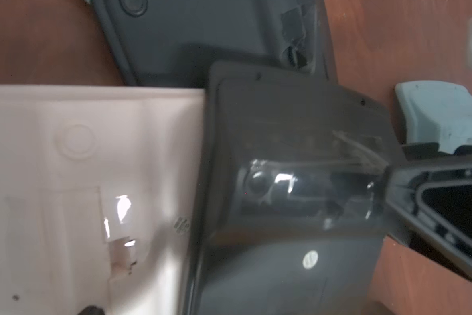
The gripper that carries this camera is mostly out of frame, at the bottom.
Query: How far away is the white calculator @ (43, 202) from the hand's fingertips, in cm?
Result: The fingertips are 7.7cm from the white calculator @ (43, 202).
